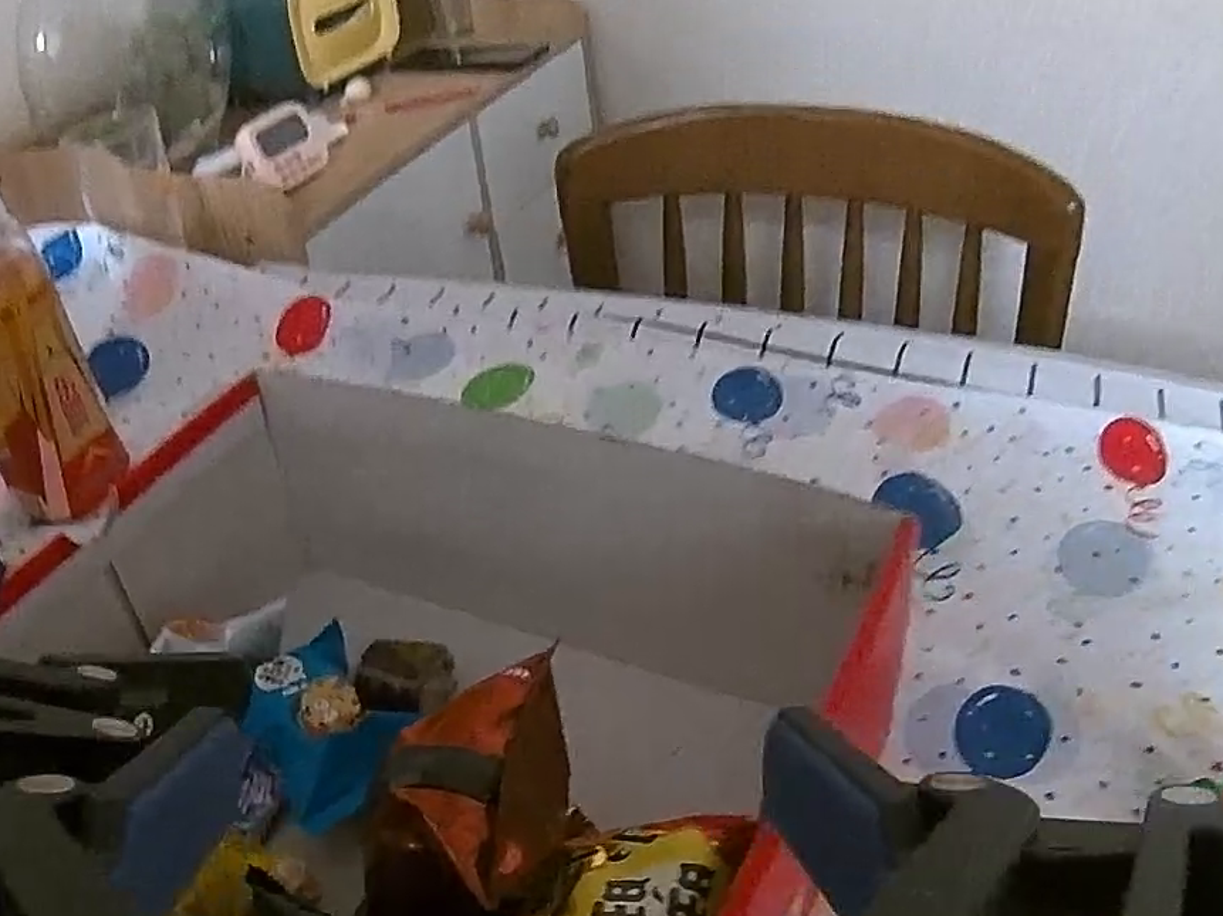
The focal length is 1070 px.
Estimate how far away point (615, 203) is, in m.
0.881
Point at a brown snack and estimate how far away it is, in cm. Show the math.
Position in the image: (399, 676)
Opposite edges: (355, 673), (455, 678)
Size in pixels = √((455 − 355)² + (678 − 673)²) = 100 px
Physical size ≈ 3.9 cm
Depth = focal length × physical size ÷ size in pixels = 1070 × 3.9 ÷ 100 = 41.7 cm
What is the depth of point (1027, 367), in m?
0.529
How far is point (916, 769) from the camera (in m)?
0.350
